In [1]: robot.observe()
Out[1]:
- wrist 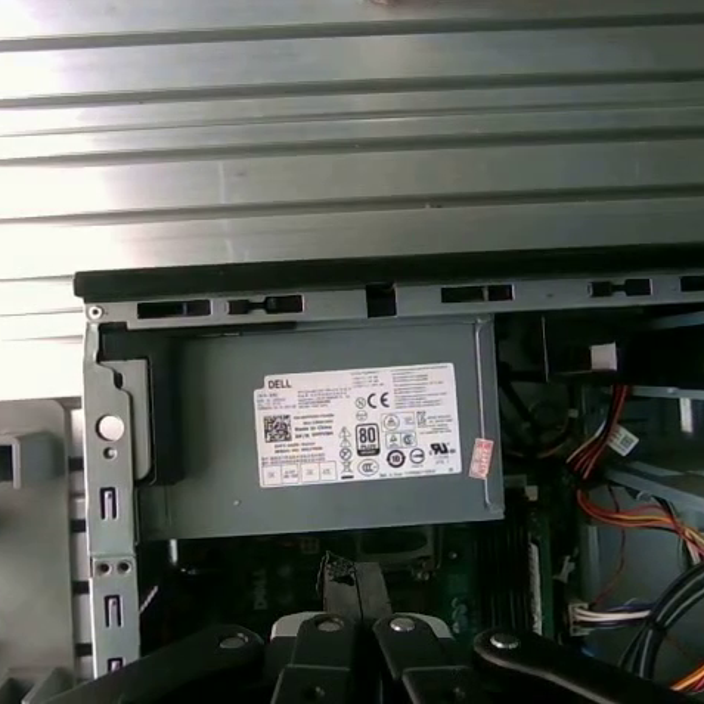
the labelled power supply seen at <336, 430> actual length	4.8 inches.
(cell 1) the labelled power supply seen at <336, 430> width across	3.0 inches.
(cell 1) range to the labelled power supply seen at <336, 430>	8.8 inches.
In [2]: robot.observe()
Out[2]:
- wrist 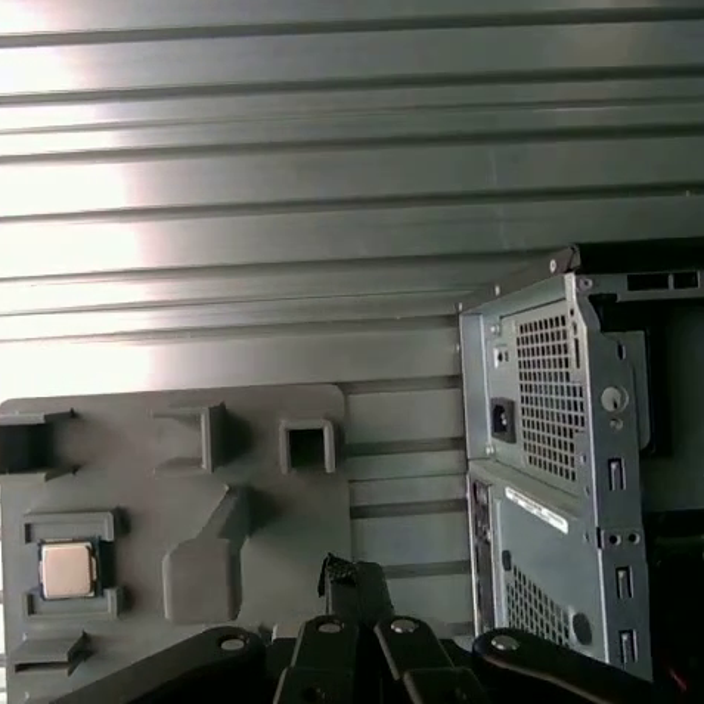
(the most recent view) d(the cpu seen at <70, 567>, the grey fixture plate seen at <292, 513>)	5.4 inches.
